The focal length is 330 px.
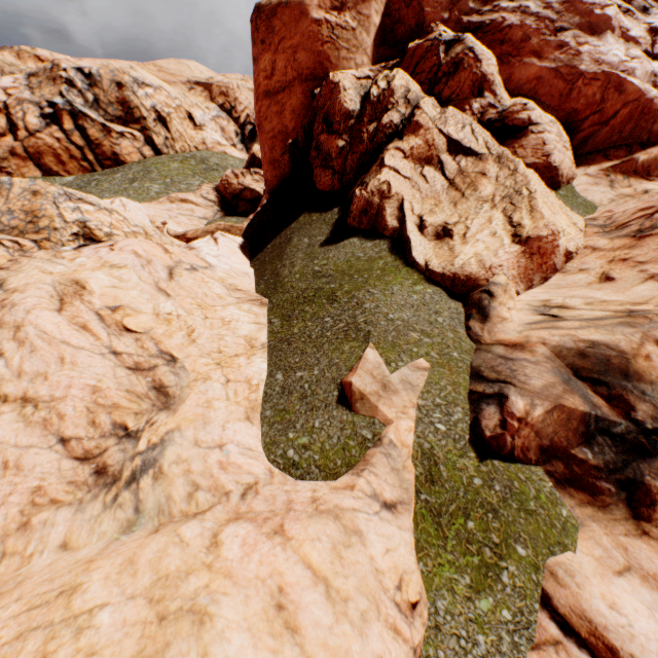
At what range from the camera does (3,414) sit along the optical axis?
3016 millimetres

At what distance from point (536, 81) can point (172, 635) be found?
1138 centimetres

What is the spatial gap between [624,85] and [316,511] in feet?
34.5

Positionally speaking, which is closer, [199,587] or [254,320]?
[199,587]

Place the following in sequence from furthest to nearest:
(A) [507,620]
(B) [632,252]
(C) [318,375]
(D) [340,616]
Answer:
(B) [632,252], (C) [318,375], (A) [507,620], (D) [340,616]

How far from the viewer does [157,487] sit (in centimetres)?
280

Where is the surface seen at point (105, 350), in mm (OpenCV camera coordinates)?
(-2449, 231, 3604)

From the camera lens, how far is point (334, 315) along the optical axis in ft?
14.8

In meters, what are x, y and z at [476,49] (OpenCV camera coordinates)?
(3.37, -6.38, 7.52)

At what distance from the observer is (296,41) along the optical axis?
332 inches

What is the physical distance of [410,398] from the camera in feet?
11.1

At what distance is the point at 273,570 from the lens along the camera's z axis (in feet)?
6.86

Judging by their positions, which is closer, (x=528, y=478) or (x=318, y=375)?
(x=528, y=478)

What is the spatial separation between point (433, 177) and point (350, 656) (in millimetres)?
6944

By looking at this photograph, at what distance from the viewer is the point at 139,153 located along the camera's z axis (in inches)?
1991

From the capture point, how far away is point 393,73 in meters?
7.14

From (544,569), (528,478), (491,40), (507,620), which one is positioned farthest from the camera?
(491,40)

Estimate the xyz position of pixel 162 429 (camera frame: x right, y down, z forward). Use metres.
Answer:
(-1.64, 0.99, 3.25)

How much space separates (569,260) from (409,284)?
2926 millimetres

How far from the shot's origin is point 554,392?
320 centimetres

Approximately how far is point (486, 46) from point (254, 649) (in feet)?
38.8

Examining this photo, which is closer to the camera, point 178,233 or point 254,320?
point 254,320

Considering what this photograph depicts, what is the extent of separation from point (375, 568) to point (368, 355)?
2.01 m
